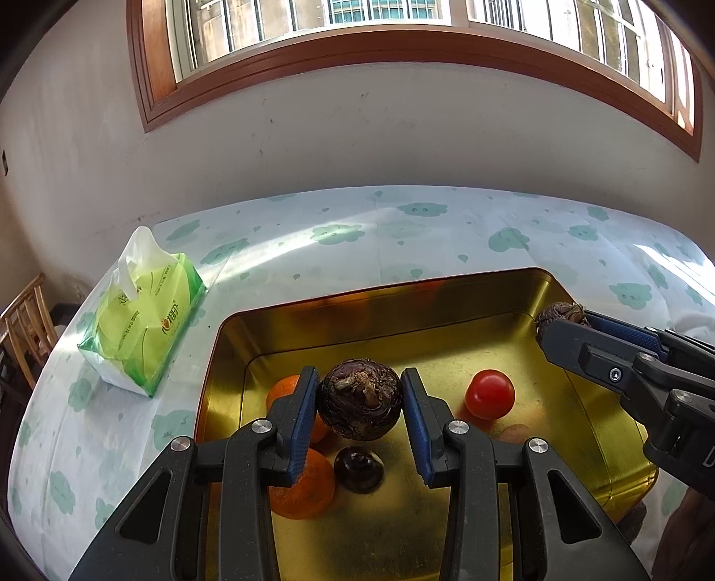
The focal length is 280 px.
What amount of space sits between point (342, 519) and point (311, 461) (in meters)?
0.04

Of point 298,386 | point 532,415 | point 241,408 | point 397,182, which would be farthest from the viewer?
point 397,182

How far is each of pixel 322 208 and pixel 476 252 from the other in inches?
8.72

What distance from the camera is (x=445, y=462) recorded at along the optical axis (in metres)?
0.07

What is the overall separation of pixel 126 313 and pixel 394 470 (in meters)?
0.24

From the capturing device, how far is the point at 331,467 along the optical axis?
0.400ft

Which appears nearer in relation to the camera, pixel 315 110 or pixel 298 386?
pixel 298 386

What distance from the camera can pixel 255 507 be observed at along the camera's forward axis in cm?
4.7

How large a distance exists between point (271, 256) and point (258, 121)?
1.212ft

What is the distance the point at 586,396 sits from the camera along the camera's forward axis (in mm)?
133

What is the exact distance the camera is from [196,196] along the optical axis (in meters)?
0.58

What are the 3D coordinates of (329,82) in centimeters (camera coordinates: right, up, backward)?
(-5.5, 40.9, -38.6)

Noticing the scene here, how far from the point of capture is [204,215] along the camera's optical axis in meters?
0.43

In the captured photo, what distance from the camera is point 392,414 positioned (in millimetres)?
105

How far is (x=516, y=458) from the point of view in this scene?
0.06 m

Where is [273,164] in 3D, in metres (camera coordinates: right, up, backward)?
(-0.184, 0.298, -0.520)

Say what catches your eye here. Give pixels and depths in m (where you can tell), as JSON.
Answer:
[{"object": "green tissue pack", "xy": [148, 322], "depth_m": 0.179}, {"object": "smaller dark chestnut", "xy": [359, 469], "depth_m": 0.120}, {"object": "gold metal tray", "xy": [233, 340], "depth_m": 0.170}, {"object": "dark brown water chestnut", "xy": [361, 402]}, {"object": "red tomato", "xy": [490, 393], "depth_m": 0.138}, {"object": "small tan fruit", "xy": [514, 432], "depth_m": 0.120}]

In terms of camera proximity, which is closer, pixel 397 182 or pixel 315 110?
pixel 315 110
